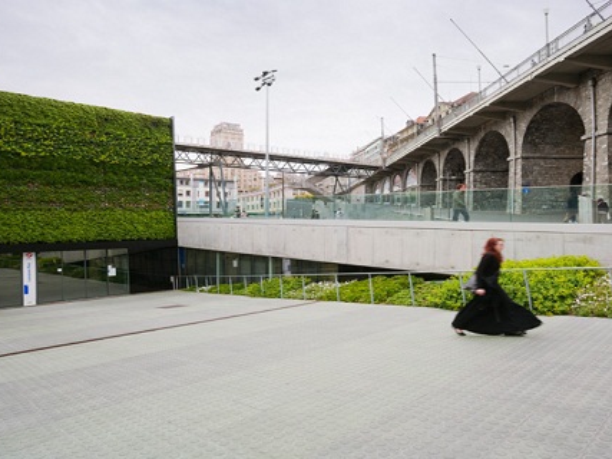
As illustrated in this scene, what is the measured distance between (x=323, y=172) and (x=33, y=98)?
4038 centimetres

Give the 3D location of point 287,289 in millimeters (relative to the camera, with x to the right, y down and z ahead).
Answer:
(-835, 2599, 20295)

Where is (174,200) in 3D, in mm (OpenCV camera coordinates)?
(-8007, -1777, 27861)

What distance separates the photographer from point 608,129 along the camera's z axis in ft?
67.7

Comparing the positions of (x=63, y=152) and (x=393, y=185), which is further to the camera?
(x=393, y=185)

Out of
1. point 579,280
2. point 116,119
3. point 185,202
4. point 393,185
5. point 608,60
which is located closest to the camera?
point 579,280

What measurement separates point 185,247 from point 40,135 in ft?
35.2

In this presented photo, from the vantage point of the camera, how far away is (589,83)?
21619 millimetres

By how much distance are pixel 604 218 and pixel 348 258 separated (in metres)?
9.29

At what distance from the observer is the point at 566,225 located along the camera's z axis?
513 inches

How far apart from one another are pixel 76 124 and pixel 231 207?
10.4 meters

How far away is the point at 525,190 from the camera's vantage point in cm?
1471

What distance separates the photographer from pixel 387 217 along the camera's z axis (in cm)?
1826

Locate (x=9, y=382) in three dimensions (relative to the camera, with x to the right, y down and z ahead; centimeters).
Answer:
(-431, 222, 658)

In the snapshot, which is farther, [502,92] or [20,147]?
[502,92]

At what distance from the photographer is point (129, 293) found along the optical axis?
27739mm

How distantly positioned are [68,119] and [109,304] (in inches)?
396

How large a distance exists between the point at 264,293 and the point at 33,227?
12110 mm

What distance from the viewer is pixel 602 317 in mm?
8817

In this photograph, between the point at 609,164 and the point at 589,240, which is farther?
the point at 609,164

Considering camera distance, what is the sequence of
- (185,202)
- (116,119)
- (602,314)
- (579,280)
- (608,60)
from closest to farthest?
(602,314), (579,280), (608,60), (116,119), (185,202)

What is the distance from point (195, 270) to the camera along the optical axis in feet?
99.3

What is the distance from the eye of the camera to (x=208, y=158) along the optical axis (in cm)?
4937
